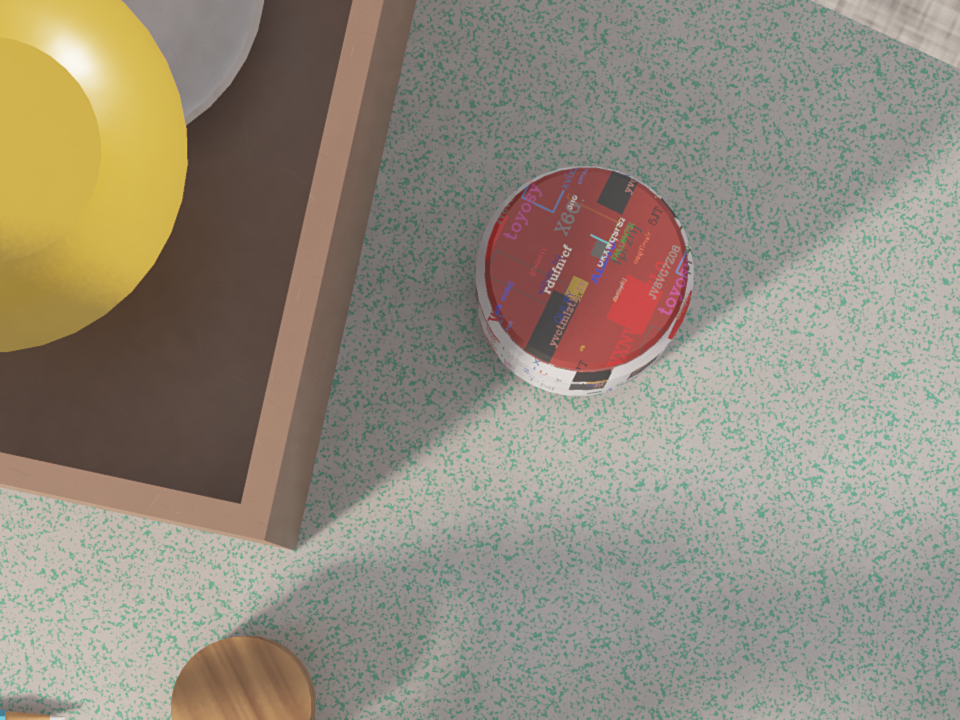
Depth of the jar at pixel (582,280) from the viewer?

1070 mm

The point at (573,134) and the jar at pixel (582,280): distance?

118 mm

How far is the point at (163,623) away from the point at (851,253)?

317 mm

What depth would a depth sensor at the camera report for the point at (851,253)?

1166 mm

